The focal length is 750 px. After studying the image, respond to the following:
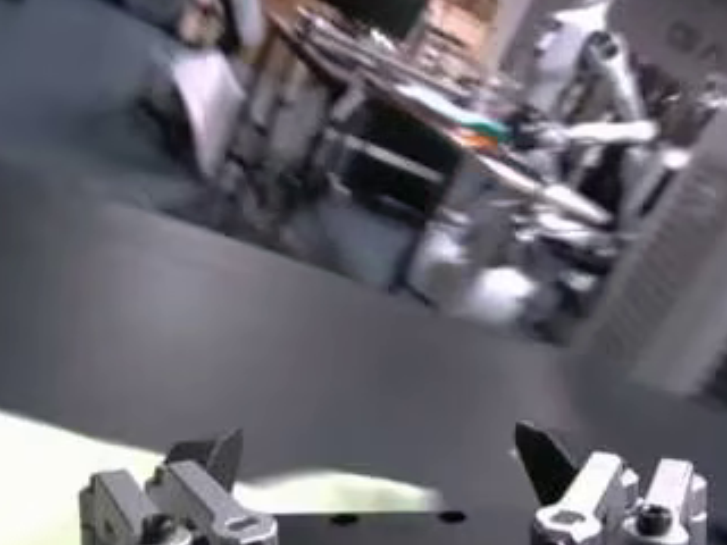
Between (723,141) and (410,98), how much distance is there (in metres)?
0.84

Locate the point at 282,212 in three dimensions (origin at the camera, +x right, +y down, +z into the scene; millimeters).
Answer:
(-259, -193, 2389)

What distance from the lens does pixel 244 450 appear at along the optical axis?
0.40 meters

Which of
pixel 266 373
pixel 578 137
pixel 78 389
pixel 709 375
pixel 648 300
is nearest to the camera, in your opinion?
pixel 78 389

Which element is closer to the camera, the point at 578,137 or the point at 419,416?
the point at 419,416

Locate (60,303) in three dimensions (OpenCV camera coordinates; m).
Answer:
(-0.179, 0.018, 0.437)

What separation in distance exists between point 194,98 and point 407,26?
1.40 meters

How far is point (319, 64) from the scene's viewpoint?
228.4cm

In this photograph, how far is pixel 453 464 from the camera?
487mm

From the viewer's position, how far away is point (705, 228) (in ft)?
4.68

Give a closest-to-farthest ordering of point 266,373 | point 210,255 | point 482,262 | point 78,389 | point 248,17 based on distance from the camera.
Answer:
point 78,389
point 266,373
point 210,255
point 482,262
point 248,17

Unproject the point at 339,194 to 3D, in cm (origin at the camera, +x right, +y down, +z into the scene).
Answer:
(-13.0, -42.0, 400.4)

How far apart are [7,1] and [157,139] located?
6.191ft

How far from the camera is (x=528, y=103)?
9.517 ft

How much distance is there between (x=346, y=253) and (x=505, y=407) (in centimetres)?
264.7

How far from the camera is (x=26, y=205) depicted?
1.718 feet

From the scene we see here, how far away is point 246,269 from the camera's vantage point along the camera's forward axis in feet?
1.96

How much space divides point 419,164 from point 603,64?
156.1cm

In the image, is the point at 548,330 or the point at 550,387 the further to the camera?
the point at 548,330

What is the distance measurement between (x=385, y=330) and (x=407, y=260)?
198.9 centimetres

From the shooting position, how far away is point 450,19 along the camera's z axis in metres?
6.92

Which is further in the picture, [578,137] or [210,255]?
[578,137]

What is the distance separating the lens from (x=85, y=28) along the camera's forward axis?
4728 mm
